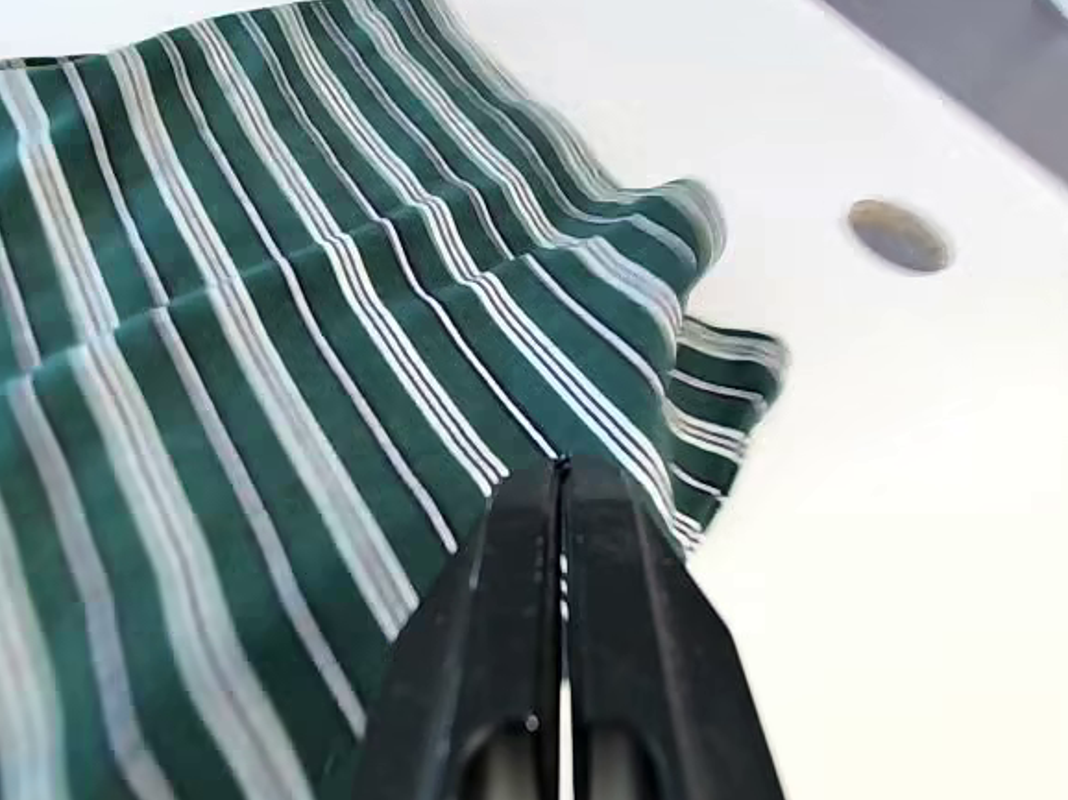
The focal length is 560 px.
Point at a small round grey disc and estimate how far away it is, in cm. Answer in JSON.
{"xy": [900, 235], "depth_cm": 26.0}
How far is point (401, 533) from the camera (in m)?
0.14
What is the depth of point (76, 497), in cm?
13.9
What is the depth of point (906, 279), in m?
0.24
